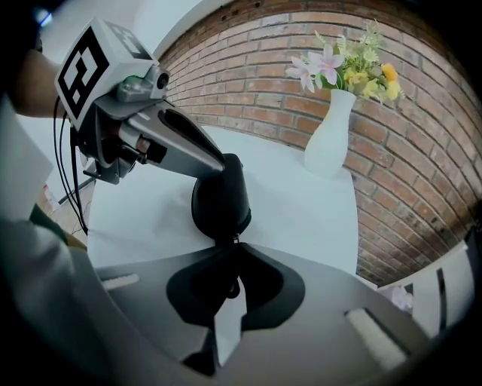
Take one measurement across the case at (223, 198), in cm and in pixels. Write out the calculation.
Physical size: about 6.9 cm
Opposite edges: (191, 204), (246, 194)
Size in pixels = sqrt((246 - 191)^2 + (204 - 194)^2) = 56 px
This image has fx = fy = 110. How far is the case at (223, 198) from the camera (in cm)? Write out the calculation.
Depth = focal length * physical size / size in pixels = 110 * 6.9 / 56 = 13.6 cm
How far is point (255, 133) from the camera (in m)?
0.487
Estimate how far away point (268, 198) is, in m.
0.195
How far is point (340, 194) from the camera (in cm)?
20.9
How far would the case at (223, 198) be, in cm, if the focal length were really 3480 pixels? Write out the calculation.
Depth = focal length * physical size / size in pixels = 3480 * 6.9 / 56 = 428.8 cm
